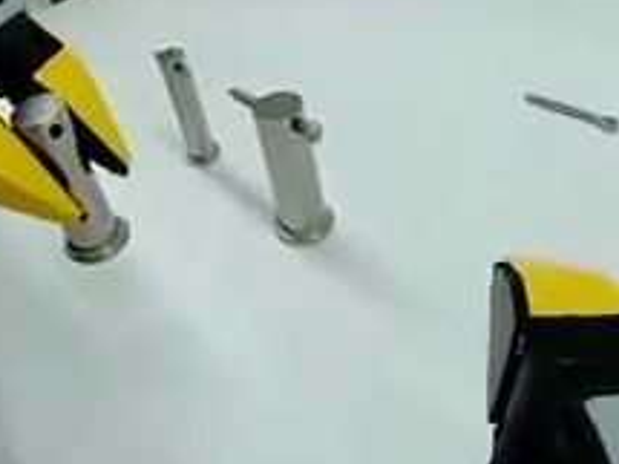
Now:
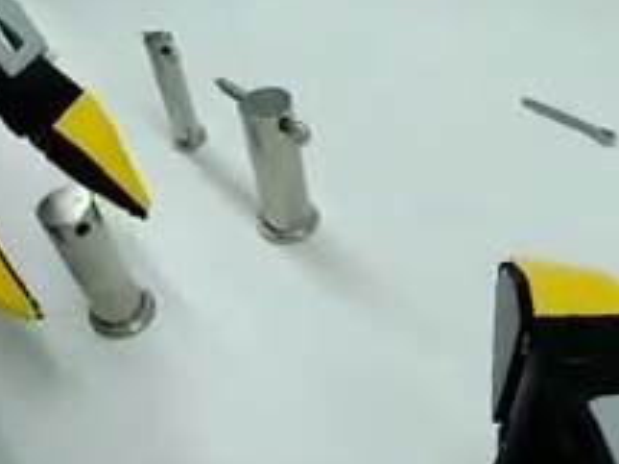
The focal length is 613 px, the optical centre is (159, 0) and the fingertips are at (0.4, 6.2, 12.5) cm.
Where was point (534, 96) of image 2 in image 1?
[535, 92]
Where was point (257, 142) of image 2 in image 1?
[270, 146]
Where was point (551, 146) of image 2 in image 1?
[554, 137]
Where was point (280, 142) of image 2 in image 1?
[293, 142]
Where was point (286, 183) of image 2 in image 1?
[301, 185]
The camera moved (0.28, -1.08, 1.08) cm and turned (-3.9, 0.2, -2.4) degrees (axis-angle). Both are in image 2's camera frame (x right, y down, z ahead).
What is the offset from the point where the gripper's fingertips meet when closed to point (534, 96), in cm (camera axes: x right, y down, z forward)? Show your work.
Same point in image 1: (535, 92)
Lens distortion: too large to triangulate
Depth by eye ≈ 25.8 cm
Right of the camera ≈ 18.4 cm
Down from the camera ≈ 4.7 cm
From the fingertips = (right, down, depth) − fingertips = (18.4, 4.7, 25.8) − (0.4, 6.2, 12.5) = (18.0, -1.5, 13.3) cm
Between the fingers? no
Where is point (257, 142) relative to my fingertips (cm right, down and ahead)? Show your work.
Same point in image 1: (270, 146)
Lens distortion: small
Corrected for the turn = (270, 146) rotated by (3.9, -0.2, 2.4) degrees = (261, 107)
Shift in y = 107 − 142 = -35 px
Pixels from centre = 107 − 0 = 107 px
Depth = (focal length × move down − pixels from centre × move ahead) / shift = (613 × (-1.08) − 107 × 1.08) / (-35) = (-662.04 − 115.56) / (-35) = -777.6 / (-35) = 22.2 cm
Right of the camera ≈ 3.7 cm
Down from the camera ≈ 5.3 cm
From the fingertips = (right, down, depth) − fingertips = (3.7, 5.3, 22.2) − (0.4, 6.2, 12.5) = (3.3, -0.9, 9.7) cm
Between the fingers? no
